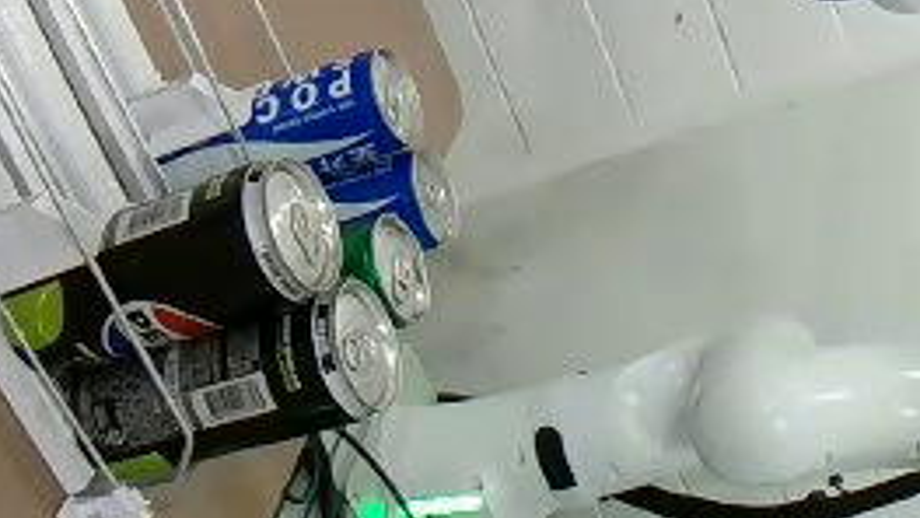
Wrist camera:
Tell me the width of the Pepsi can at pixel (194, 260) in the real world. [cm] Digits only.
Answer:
5.4
